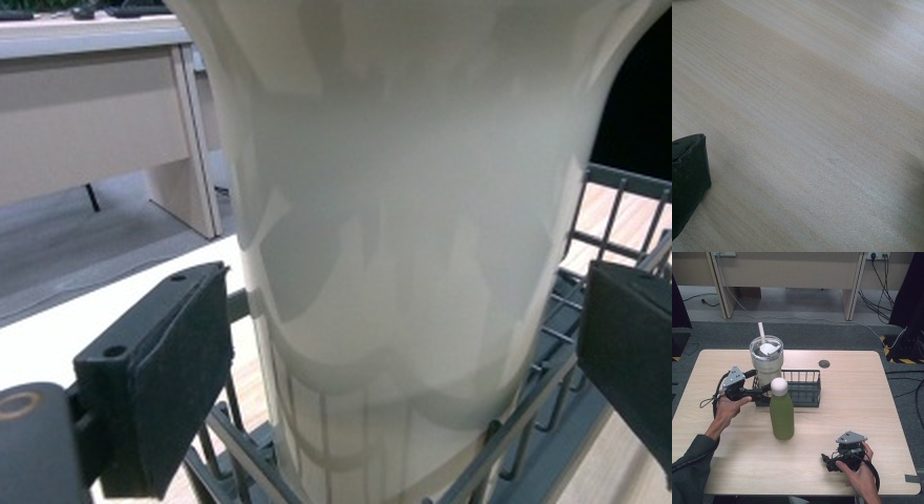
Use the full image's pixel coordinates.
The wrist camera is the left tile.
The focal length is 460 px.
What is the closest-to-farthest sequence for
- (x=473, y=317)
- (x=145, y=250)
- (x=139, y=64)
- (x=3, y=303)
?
(x=473, y=317) < (x=139, y=64) < (x=3, y=303) < (x=145, y=250)

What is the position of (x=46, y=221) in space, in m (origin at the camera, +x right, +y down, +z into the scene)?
(-1.200, -0.127, 1.972)

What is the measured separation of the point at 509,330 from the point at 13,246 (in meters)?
2.113

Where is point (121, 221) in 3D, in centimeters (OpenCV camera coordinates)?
(-89.2, -12.7, 195.4)

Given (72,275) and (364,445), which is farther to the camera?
(72,275)

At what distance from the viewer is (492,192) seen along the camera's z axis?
7.4 centimetres

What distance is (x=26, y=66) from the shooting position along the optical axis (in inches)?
47.70

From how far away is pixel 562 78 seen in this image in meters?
0.067

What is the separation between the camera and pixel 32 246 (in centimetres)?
179.2

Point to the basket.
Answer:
(629, 214)

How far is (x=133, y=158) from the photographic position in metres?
1.484

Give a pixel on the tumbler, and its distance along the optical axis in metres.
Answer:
[398, 210], 0.075 metres

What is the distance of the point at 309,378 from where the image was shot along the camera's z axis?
0.332 feet

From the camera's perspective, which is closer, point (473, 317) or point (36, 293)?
point (473, 317)

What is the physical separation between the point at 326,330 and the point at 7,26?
1472mm

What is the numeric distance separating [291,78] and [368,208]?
23 millimetres

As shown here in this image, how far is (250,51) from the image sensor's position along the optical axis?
7.0cm

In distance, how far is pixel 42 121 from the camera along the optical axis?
1.285 m

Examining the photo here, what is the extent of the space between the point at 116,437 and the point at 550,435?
18.9 centimetres
